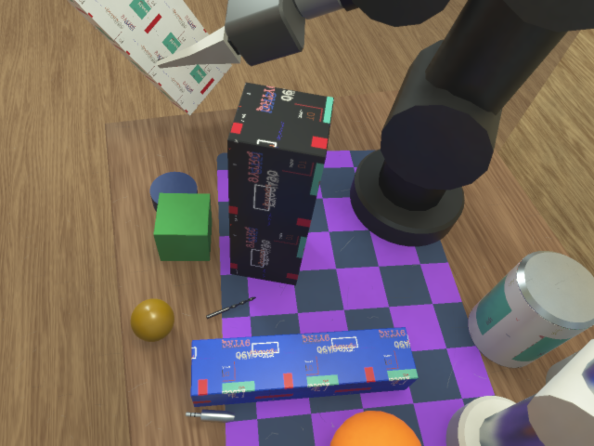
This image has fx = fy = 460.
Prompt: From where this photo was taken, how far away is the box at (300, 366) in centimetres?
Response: 39.7 cm

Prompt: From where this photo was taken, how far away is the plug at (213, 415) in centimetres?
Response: 39.4 cm

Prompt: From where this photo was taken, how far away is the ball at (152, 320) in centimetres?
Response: 40.8 cm

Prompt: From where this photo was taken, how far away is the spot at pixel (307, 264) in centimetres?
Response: 50.2 cm

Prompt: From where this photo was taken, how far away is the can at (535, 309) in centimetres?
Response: 37.8 cm

